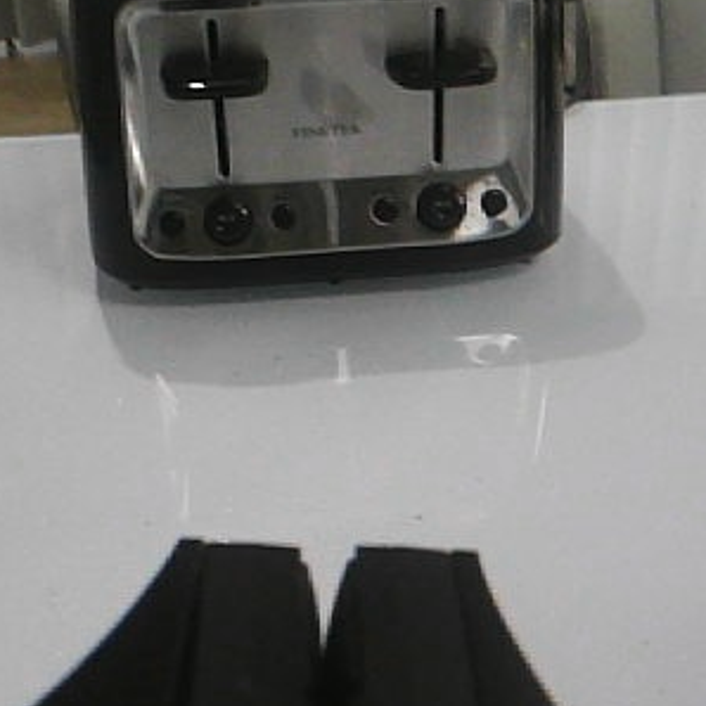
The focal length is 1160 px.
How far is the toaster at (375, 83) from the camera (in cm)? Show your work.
Actual size ≈ 25.5 cm
Opposite edges: (73, 101), (560, 73)
Size in the image = √((560 − 73)² + (101 − 73)²) = 488 px
Depth = focal length × actual size / size in the image = 1160 × 25.5 / 488 = 60.6 cm
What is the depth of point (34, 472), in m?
0.504
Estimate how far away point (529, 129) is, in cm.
62.4
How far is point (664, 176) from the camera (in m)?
0.800
